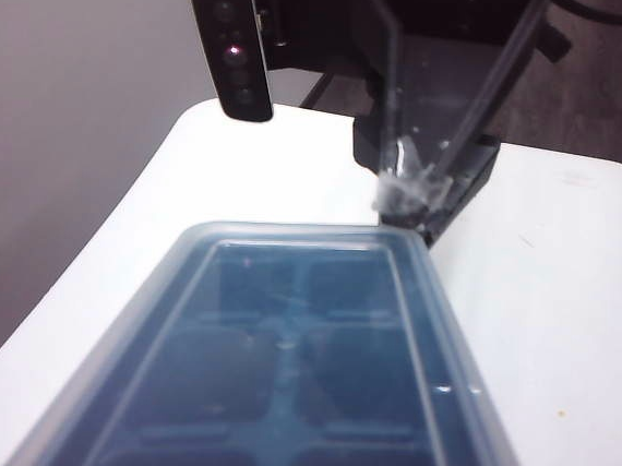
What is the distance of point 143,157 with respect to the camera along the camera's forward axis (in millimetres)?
915

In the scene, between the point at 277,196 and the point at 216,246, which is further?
the point at 277,196

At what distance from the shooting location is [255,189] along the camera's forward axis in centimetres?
43.7

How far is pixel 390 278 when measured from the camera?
0.154 m

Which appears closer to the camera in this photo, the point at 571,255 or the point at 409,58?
the point at 409,58

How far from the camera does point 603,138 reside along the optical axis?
156.8cm

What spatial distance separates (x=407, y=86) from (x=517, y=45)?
36 mm

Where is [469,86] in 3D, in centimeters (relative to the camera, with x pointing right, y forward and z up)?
(4.8, 14.9, 4.5)

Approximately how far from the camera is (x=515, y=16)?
0.151 meters

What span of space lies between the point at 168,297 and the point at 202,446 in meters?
0.046

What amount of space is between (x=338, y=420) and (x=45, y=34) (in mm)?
716

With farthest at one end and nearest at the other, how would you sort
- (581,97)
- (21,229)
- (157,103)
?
(581,97) → (157,103) → (21,229)

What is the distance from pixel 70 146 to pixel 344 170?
504 millimetres

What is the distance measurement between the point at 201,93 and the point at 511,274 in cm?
82.3

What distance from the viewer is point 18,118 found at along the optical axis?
668 mm

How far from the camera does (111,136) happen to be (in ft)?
2.734

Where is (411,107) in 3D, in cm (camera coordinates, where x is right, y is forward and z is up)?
(3.1, 14.9, 3.8)

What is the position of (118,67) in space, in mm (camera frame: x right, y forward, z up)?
(-303, 802, 262)

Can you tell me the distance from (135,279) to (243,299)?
0.248 metres

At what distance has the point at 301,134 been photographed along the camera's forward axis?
19.36 inches

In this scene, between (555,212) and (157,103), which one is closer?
(555,212)

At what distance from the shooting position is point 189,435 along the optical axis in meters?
0.125

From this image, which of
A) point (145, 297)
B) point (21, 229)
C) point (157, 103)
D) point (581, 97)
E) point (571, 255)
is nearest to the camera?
point (145, 297)
